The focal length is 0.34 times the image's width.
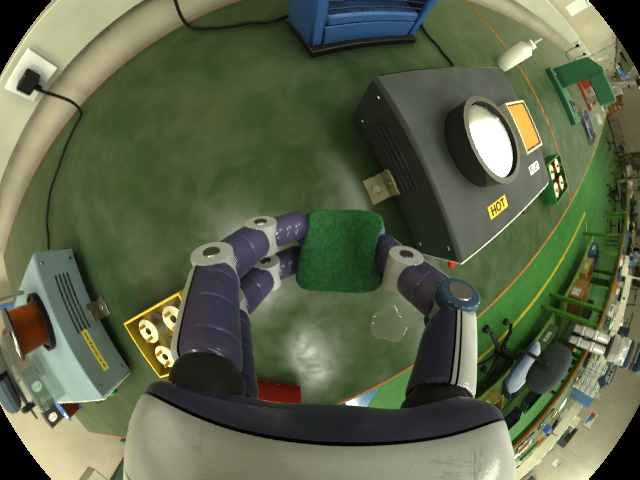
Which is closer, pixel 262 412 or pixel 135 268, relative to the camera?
pixel 262 412

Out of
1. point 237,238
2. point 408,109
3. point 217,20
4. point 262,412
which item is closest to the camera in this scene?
point 262,412

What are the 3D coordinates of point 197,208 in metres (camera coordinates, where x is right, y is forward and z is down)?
(-0.147, 0.231, -0.038)

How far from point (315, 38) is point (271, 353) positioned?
42.2 centimetres

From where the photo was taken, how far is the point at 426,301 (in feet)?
0.266

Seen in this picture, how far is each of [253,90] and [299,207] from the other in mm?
171

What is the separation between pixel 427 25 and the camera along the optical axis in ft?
0.801

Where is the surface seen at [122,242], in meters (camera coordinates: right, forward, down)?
(-0.282, 0.219, 0.004)

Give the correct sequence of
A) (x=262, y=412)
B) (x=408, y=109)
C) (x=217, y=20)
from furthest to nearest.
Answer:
(x=217, y=20)
(x=408, y=109)
(x=262, y=412)

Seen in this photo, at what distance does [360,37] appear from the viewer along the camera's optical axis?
0.218 m

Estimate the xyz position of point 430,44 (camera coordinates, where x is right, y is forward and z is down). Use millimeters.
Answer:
(205, 248, -363)

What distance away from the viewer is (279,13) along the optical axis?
0.216 meters

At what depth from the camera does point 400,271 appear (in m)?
0.097

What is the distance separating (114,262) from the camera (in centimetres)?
21.8

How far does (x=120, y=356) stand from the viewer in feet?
0.701

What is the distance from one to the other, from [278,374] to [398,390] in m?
1.407

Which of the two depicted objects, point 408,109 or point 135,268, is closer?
point 408,109

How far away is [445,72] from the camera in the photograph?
0.531ft

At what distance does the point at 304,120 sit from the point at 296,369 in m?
0.324

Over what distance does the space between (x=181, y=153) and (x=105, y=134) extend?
188 millimetres

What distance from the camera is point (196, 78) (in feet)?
0.703

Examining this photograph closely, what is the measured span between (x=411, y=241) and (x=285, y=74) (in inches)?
11.01

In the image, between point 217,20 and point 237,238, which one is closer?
point 237,238
